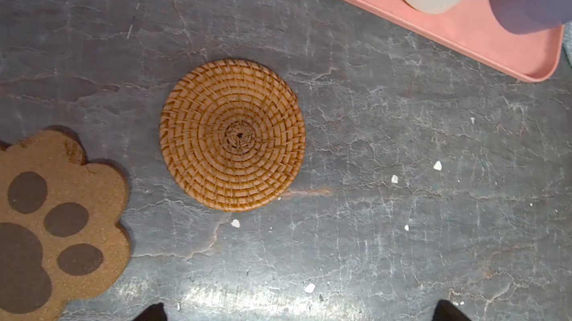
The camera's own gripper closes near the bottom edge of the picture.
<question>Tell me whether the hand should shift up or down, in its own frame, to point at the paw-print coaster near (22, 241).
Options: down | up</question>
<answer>down</answer>
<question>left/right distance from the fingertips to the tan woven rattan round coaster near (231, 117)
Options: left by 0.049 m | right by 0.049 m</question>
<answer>left by 0.049 m</answer>
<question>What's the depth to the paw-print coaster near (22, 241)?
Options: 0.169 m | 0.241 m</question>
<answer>0.169 m</answer>
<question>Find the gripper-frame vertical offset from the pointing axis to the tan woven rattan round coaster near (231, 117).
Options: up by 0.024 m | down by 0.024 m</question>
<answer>up by 0.024 m</answer>
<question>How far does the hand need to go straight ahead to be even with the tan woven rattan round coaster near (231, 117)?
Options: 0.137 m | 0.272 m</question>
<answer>0.137 m</answer>
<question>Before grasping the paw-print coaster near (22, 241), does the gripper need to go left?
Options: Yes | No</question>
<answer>Yes</answer>
